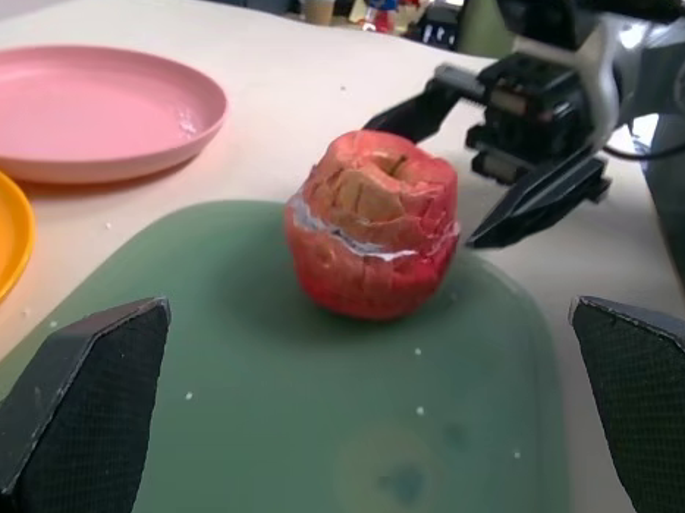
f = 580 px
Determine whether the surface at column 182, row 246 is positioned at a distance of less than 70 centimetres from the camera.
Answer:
Yes.
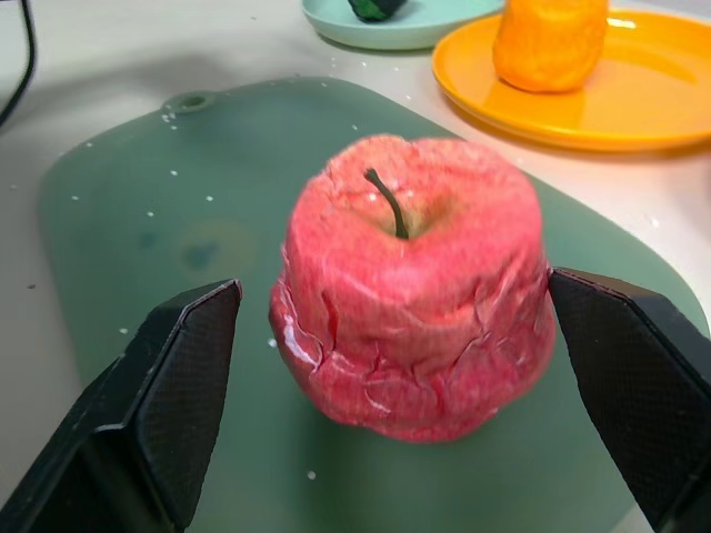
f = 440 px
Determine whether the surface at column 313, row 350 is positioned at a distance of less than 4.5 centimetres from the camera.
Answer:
No.
